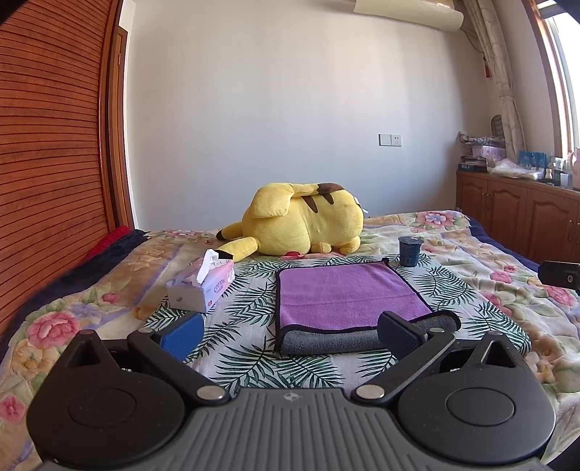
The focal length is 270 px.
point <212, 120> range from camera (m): 1.64
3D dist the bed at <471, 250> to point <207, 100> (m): 1.78
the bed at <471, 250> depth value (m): 0.79
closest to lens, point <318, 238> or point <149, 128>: point <318, 238>
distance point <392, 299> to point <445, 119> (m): 1.88
